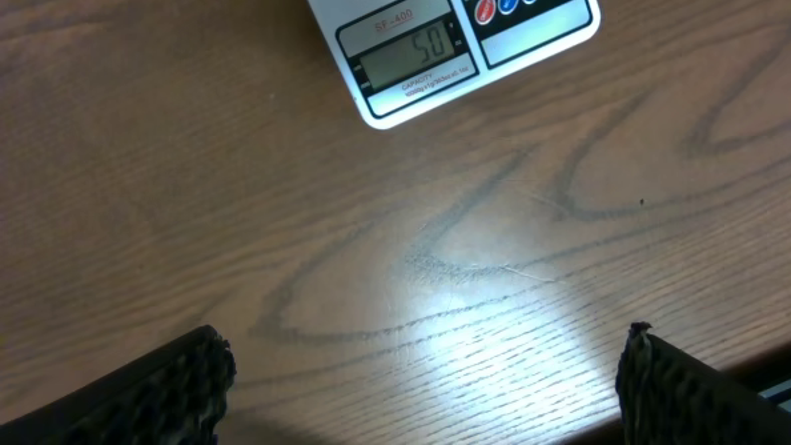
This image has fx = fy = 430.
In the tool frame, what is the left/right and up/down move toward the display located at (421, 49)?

Left by 0.4 centimeters, then up by 4.3 centimeters.

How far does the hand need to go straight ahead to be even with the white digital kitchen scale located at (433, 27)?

About 19.5 centimeters.

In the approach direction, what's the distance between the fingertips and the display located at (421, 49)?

About 19.1 centimeters.

